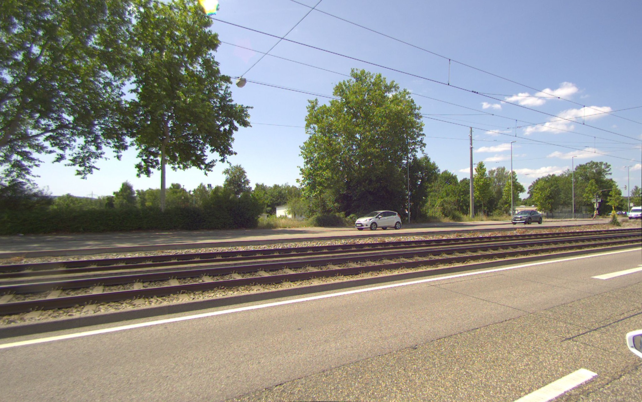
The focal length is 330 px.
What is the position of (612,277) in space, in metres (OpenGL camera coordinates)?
(6.08, -1.50, -6.92)

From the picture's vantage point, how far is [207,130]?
24710 mm

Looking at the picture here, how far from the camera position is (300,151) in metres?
30.7

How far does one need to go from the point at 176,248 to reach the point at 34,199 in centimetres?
1578

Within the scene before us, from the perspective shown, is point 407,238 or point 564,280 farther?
point 407,238

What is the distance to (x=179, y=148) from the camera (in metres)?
25.0

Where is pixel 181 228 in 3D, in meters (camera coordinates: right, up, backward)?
(-9.79, -1.64, -22.66)

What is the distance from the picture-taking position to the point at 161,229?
855 inches

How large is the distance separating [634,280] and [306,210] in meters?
30.7

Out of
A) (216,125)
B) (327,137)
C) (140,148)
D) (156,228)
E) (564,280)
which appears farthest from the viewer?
(327,137)

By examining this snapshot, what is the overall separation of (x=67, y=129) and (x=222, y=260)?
20.2 meters

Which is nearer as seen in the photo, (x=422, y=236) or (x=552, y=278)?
(x=552, y=278)

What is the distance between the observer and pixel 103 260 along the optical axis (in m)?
9.18

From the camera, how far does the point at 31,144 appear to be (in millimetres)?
22535

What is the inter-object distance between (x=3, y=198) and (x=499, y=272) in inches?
996

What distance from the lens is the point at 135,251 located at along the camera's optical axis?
10.5 meters

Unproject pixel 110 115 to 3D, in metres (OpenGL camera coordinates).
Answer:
(-15.67, 6.24, -24.22)

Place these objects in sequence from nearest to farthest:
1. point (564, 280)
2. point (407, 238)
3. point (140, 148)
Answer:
point (564, 280), point (407, 238), point (140, 148)

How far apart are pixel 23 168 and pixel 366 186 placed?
26500 mm

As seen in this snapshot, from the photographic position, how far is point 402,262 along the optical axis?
8767 mm

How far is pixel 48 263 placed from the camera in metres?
8.53

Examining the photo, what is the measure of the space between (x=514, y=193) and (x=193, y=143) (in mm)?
52613

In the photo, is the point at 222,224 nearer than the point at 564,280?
No
